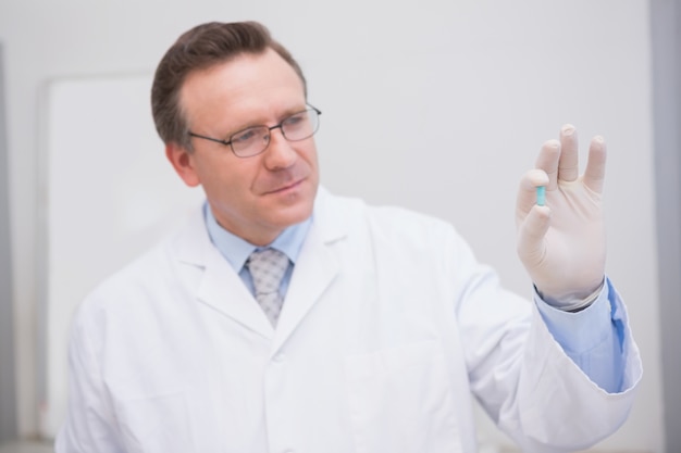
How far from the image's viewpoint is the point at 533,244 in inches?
29.9

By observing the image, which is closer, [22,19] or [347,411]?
[347,411]

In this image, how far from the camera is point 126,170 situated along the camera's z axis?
1778 mm

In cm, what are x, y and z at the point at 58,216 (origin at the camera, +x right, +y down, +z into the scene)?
(-80, -3, 181)

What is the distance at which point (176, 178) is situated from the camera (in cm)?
175

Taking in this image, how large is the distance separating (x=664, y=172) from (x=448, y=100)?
510mm

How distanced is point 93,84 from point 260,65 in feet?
3.02

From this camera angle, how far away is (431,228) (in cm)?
114

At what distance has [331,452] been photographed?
0.99m

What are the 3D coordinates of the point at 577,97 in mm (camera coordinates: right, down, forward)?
(541, -296, 1455)

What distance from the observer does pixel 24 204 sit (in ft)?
6.11

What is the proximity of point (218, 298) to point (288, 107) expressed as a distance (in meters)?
0.34

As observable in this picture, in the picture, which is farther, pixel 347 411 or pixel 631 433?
pixel 631 433

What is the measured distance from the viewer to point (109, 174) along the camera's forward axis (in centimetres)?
179

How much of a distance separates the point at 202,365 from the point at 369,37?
3.05ft

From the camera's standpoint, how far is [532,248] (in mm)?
762

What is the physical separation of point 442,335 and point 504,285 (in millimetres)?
562

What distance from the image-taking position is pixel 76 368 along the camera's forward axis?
1.12 m

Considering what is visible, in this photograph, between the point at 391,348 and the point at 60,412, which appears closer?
the point at 391,348

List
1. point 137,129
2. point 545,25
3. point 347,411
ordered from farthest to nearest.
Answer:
1. point 137,129
2. point 545,25
3. point 347,411

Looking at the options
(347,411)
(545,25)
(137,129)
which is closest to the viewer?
(347,411)

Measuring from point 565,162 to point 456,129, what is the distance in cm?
76

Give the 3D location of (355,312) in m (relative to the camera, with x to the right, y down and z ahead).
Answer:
(0.02, 0.14, 1.06)
